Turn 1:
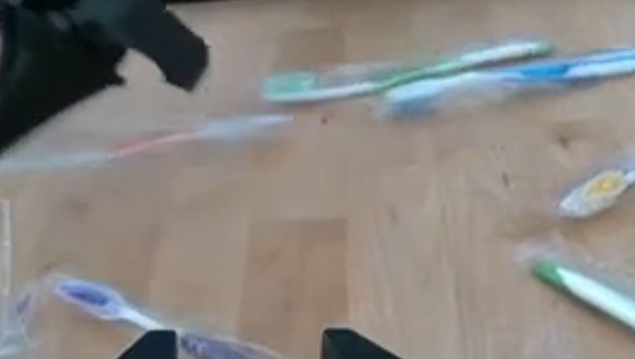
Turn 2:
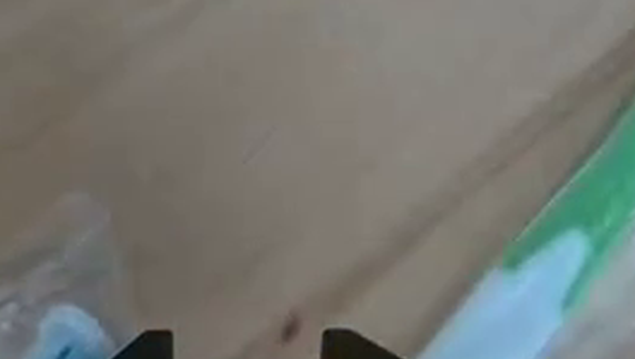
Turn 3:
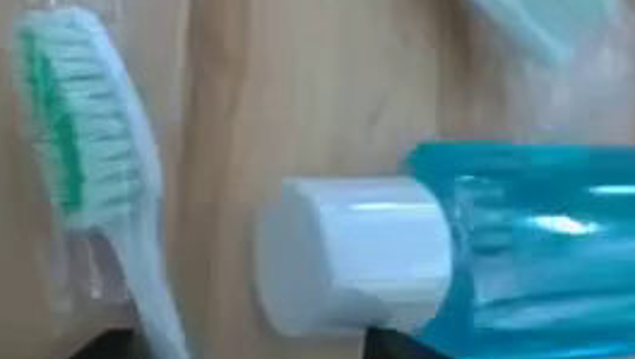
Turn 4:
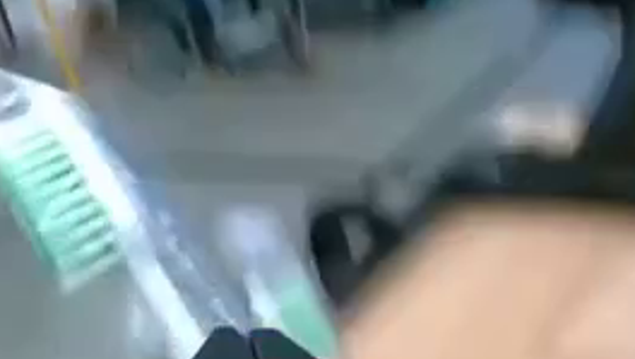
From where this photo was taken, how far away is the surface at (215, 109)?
Measured from the camera, the surface at (215, 109) is 4085 mm away.

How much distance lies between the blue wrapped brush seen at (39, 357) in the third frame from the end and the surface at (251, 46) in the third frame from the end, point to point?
Between the blue wrapped brush seen at (39, 357) in the third frame from the end and the surface at (251, 46) in the third frame from the end, the distance is 55 mm.

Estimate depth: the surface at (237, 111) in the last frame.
Measured from the camera, the surface at (237, 111) in the last frame is 3939 mm away.

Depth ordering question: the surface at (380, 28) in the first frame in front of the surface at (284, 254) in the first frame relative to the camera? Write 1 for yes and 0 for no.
0

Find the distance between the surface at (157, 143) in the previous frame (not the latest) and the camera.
The depth of the surface at (157, 143) in the previous frame (not the latest) is 100 mm.

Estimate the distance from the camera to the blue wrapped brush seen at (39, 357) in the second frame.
Measured from the camera, the blue wrapped brush seen at (39, 357) in the second frame is 109 mm away.

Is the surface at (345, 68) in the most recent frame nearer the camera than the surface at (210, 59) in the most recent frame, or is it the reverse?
In the comparison between the surface at (345, 68) in the most recent frame and the surface at (210, 59) in the most recent frame, the closer to the camera is the surface at (345, 68) in the most recent frame.

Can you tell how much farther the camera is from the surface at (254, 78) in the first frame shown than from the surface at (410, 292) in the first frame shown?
The front-to-back separation from the surface at (410, 292) in the first frame shown back to the surface at (254, 78) in the first frame shown is 164 mm.

